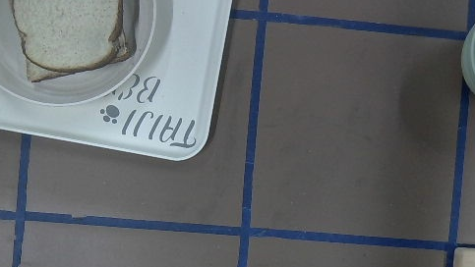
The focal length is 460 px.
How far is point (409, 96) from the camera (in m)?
0.509
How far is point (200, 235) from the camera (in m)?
0.504
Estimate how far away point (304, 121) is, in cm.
50.4
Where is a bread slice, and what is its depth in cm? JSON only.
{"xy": [67, 3], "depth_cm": 44.7}
